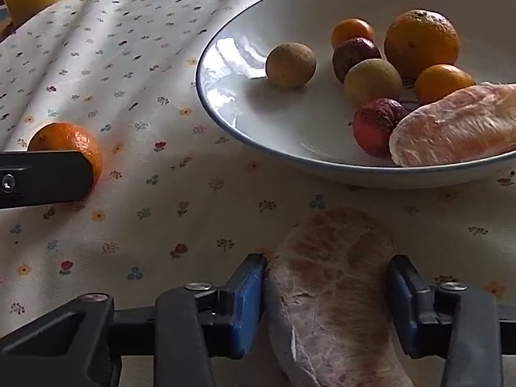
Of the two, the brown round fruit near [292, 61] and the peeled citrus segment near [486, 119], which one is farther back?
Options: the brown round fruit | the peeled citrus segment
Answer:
the brown round fruit
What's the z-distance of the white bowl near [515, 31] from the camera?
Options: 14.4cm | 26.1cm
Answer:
26.1cm
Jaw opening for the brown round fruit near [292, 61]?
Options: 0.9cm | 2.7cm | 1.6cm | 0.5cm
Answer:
2.7cm
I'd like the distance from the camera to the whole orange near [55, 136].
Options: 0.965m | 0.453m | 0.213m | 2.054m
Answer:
0.213m
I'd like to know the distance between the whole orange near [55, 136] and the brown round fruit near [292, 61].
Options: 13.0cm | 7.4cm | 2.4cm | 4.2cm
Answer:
13.0cm
